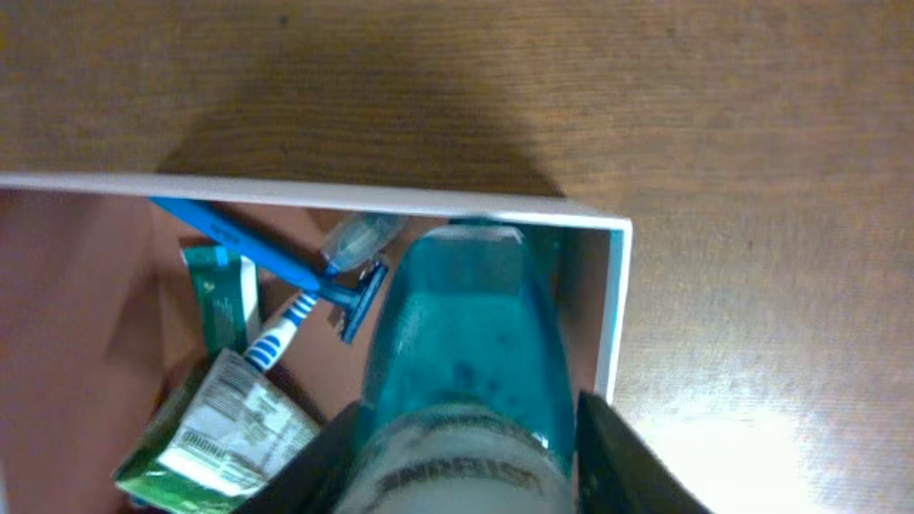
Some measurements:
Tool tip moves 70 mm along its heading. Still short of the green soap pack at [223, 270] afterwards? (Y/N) Y
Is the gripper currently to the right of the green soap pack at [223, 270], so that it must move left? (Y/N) Y
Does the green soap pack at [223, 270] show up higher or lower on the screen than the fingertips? higher
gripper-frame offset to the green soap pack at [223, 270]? 105 mm left, 22 mm down, 115 mm forward
